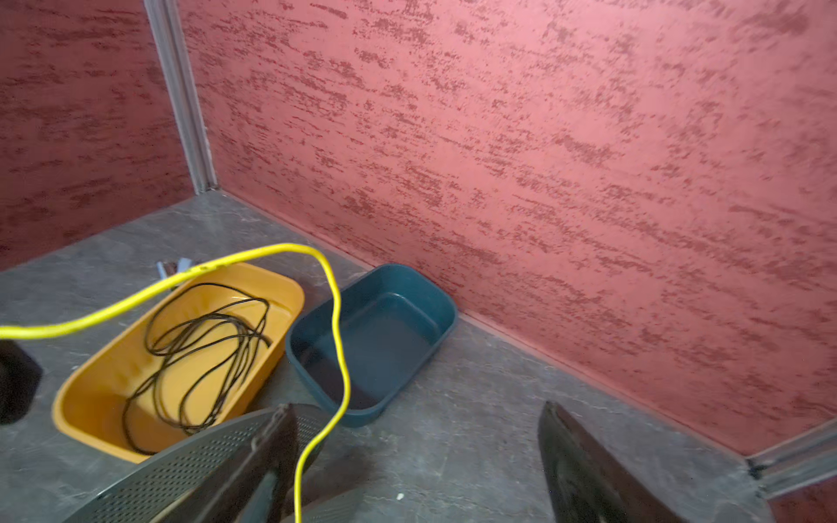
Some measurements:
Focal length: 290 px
Would turning the camera left swing it toward or away from the orange bin at (88, 405)? Toward.
A crop window starts centred on the image; to bring it closer to the orange bin at (88, 405), should it slide right or left? Left.
